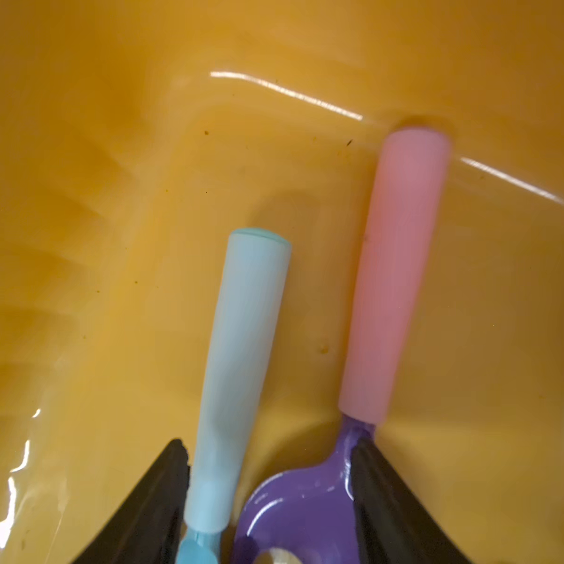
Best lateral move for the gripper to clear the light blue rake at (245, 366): right.
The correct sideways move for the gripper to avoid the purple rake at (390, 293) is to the left.
